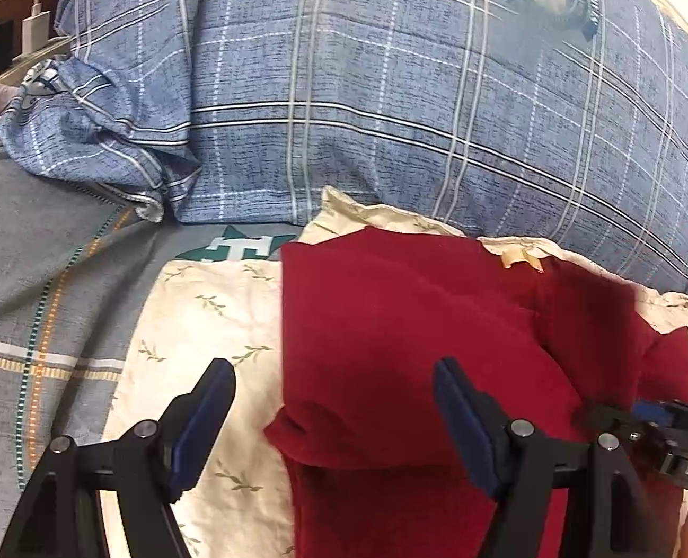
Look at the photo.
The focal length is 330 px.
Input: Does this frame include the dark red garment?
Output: yes
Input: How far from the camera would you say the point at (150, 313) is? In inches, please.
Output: 8 inches
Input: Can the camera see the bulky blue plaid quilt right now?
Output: yes
